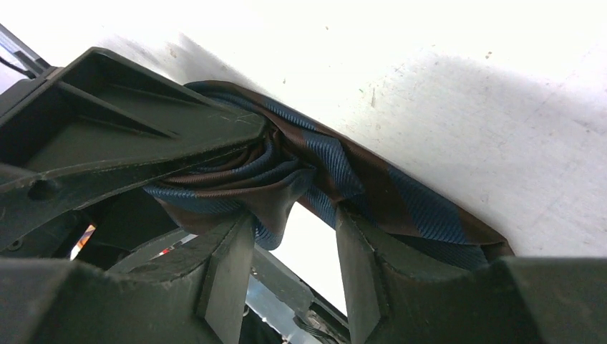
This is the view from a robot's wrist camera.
Depth of point (367, 211) from the viewer?
Answer:
12.9 cm.
how far away is point (292, 84) from the camera in this shot
Answer:
11.9 cm.
Estimate how far point (76, 147) lies from point (292, 84) in the physical scene.
Answer:
8.7 cm.
How much is the distance from point (602, 212) to point (367, 211)?
Answer:
7.1 cm.
is point (602, 212) nearer to camera compared to point (76, 147)
(Y/N)
Answer:
Y.
Estimate the camera's range to point (325, 321).
Answer:
33.6 cm.
How far is point (541, 168) from point (325, 321)?
Answer:
30.8 cm.
